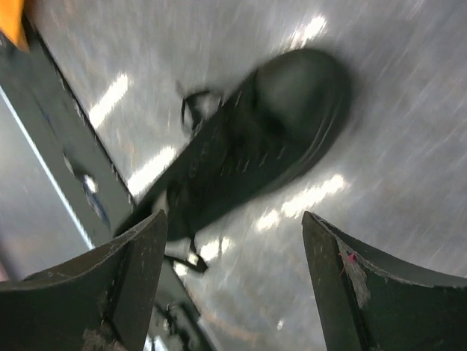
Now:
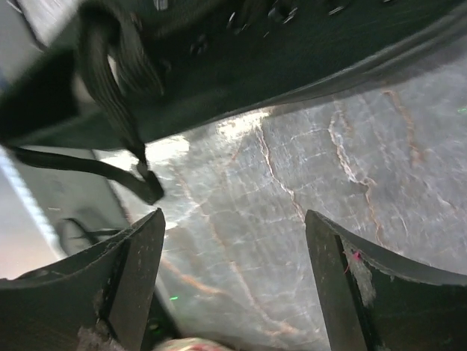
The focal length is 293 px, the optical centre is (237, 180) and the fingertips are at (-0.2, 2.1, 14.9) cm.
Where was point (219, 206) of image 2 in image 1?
[243, 268]
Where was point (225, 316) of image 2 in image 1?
out of view
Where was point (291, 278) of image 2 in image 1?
[300, 311]
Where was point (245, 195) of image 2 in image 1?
[257, 256]
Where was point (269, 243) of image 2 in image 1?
[279, 288]
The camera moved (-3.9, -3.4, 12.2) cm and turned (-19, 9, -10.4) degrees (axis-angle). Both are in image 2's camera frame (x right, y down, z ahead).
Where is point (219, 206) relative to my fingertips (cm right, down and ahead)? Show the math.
Same point in image 1: (243, 268)
Lens distortion: small
Corrected for the turn = (243, 268) rotated by (19, -9, 10.4) degrees = (190, 165)
Parallax in y = 165 - 206 = -41 px
Pixels from centre = 165 - 180 = -15 px
Depth = (focal length * move down - pixels from centre * move ahead) / parallax = (293 * (-3.4) - (-15) * 12.2) / (-41) = (-996.2 - (-183)) / (-41) = -813.2 / (-41) = 19.8 cm
Right of the camera = (x - centre x) * depth / focal length = (219 - 237) * 19.8 / 293 = -1.2 cm
Down from the camera = (y - centre y) * depth / focal length = (206 - 180) * 19.8 / 293 = 1.8 cm
Offset = (right, down, depth) - fingertips = (-1.2, 1.8, 19.8) - (-0.2, 2.1, 14.9) = (-1.0, -0.3, 4.9) cm
If I closed now, would that point be between the fingertips? no
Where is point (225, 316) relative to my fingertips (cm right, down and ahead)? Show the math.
Same point in image 1: out of view, so can't triangulate
Depth ~ 25.0 cm
Right of the camera = (x - centre x) * depth / focal length = (225 - 237) * 25.0 / 293 = -1.0 cm
Down from the camera = (y - centre y) * depth / focal length = (316 - 180) * 25.0 / 293 = 11.6 cm
Offset = (right, down, depth) - fingertips = (-1.0, 11.6, 25.0) - (-0.2, 2.1, 14.9) = (-0.8, 9.5, 10.1) cm
If I closed now, would that point be between the fingertips? no
